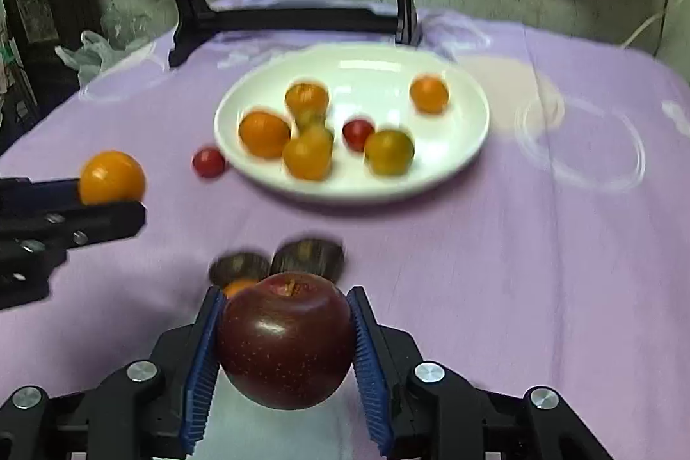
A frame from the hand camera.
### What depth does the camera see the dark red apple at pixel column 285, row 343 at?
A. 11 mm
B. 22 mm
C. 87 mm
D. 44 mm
C. 87 mm

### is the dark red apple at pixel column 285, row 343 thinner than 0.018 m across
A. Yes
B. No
B. No

